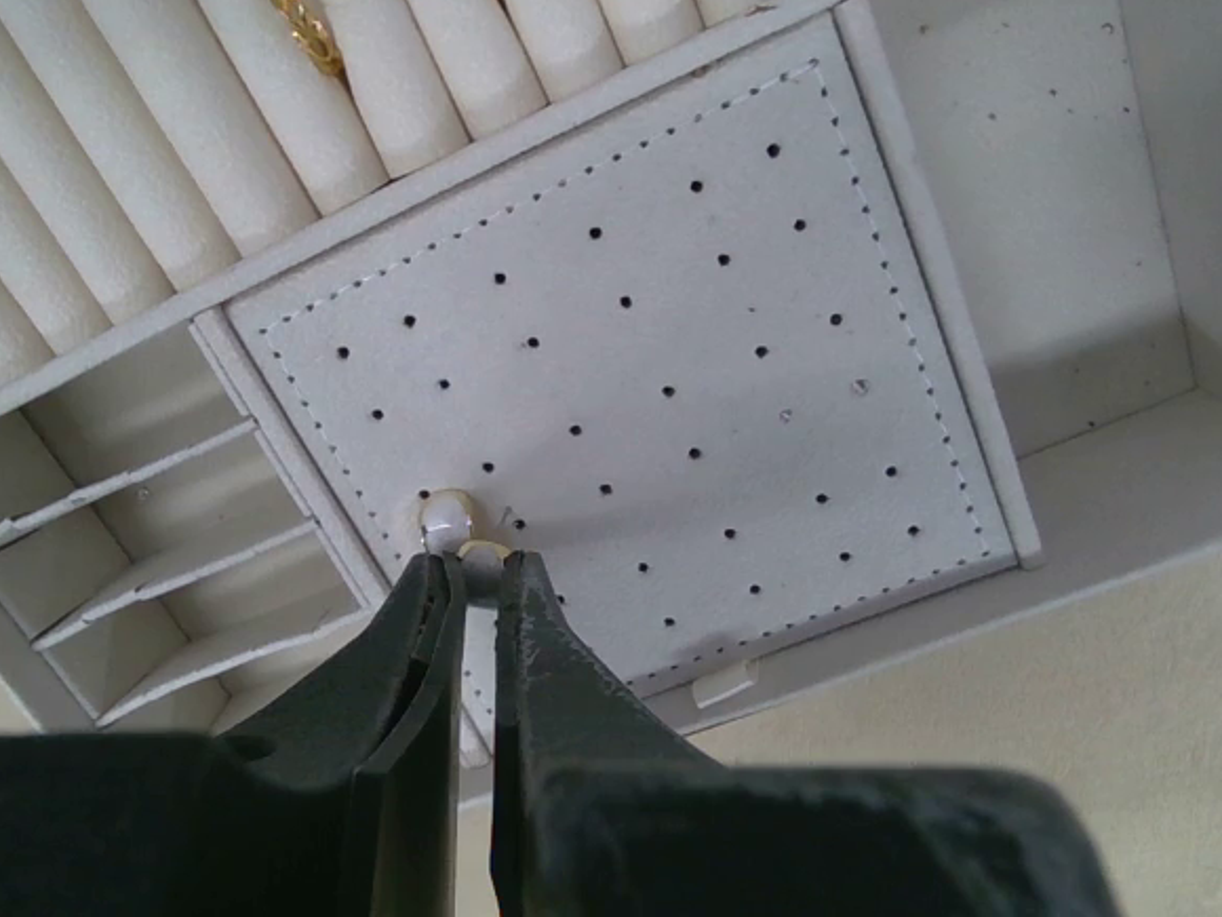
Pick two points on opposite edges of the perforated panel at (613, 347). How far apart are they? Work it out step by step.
True size ≈ 9.4 cm
Edge pixels: (525, 158), (756, 651)
Apparent size = sqrt((756 - 525)^2 + (651 - 158)^2) = 544 px
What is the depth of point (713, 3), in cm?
12.9
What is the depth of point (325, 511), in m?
0.15
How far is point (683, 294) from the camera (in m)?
0.14
